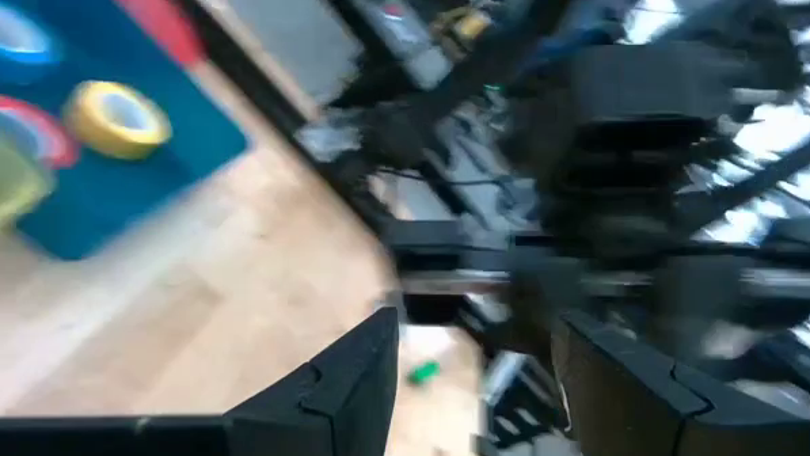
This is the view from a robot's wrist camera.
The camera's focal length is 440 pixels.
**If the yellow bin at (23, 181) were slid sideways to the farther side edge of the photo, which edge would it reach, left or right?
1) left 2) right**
2

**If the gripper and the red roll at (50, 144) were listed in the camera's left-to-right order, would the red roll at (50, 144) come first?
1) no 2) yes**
2

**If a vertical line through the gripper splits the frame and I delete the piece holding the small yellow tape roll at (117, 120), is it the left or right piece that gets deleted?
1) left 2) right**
1

